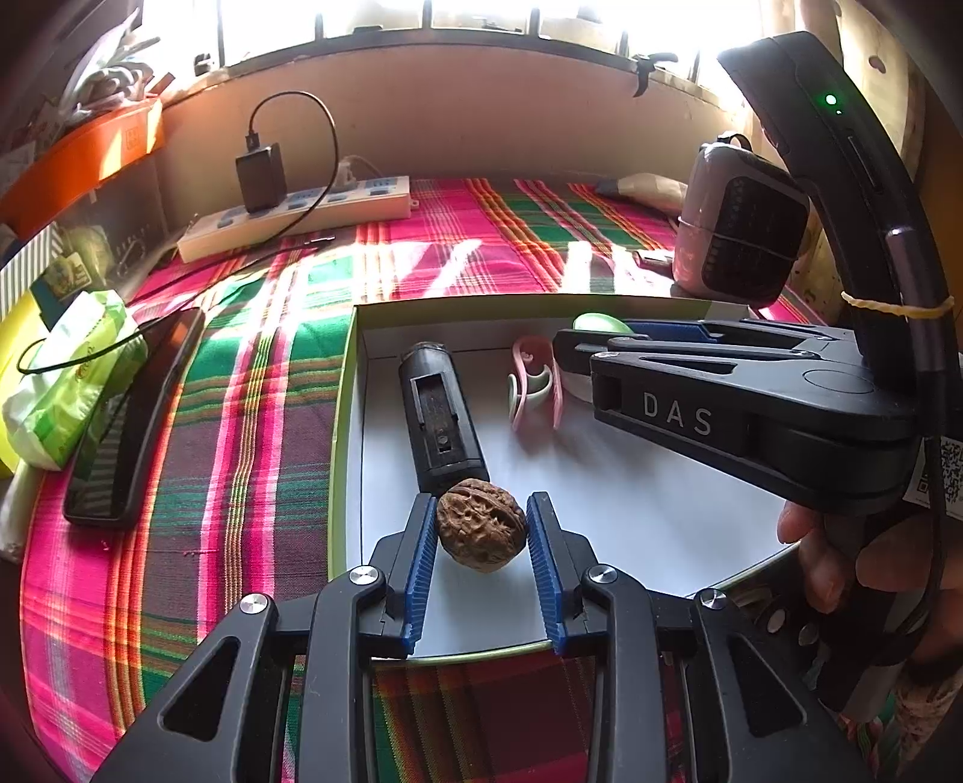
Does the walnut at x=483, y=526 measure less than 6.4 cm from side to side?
Yes
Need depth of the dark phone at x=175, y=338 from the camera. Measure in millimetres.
177 mm.
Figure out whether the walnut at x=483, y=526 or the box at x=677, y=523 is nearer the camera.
The walnut.
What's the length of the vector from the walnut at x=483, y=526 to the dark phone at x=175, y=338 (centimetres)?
approx 22.7 cm
